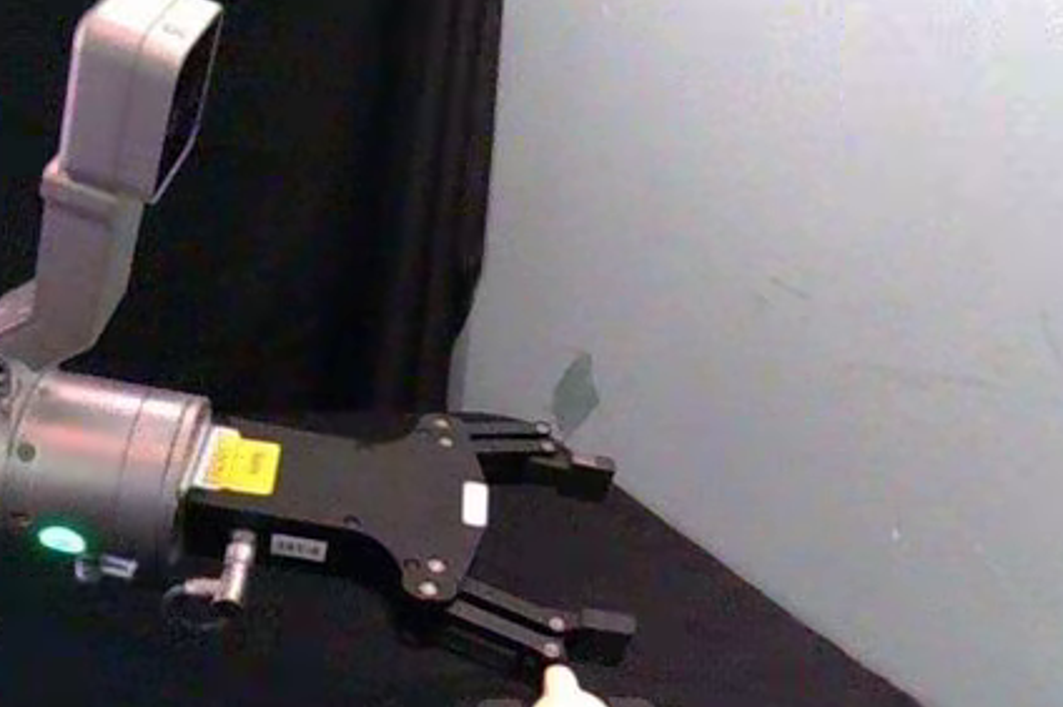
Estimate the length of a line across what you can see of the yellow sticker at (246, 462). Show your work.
Actual size ≈ 2.3 cm
Endpoints: (204, 456), (276, 467)
Apparent size = √((276 - 204)² + (467 - 456)²) = 73 px
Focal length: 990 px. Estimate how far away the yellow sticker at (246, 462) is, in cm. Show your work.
Distance = focal length × actual size / apparent size = 990 × 2.3 / 73 = 31.2 cm
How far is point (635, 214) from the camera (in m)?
0.736
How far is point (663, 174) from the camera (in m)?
0.706
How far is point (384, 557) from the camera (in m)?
0.313
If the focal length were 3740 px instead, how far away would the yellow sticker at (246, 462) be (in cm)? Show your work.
Distance = focal length × actual size / apparent size = 3740 × 2.3 / 73 = 117.8 cm
